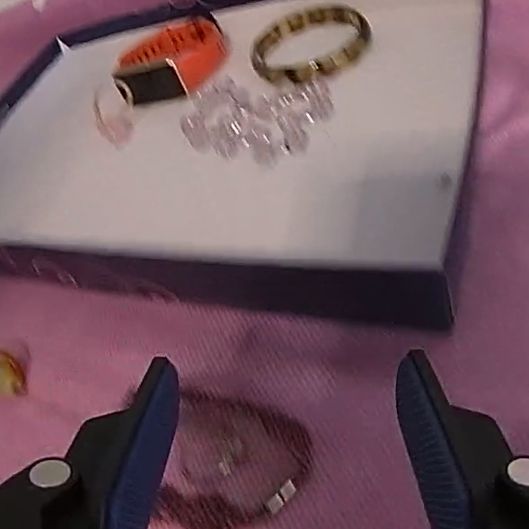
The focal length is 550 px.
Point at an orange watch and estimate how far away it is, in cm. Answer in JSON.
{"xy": [178, 59], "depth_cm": 26.8}
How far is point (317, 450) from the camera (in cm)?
14.1
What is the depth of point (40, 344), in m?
0.20
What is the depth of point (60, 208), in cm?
26.1
